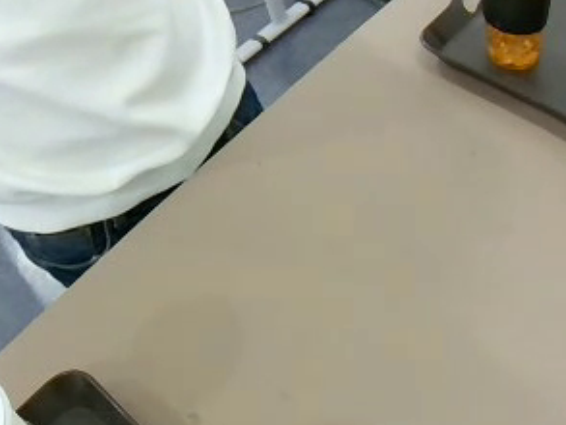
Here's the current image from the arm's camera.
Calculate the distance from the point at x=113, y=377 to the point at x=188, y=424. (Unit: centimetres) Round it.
8cm
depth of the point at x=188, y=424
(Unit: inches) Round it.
21in
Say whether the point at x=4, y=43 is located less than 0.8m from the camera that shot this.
yes
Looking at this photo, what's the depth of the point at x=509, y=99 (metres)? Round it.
0.69m
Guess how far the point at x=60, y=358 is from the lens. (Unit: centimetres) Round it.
58cm
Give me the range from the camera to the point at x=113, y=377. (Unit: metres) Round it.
0.56m
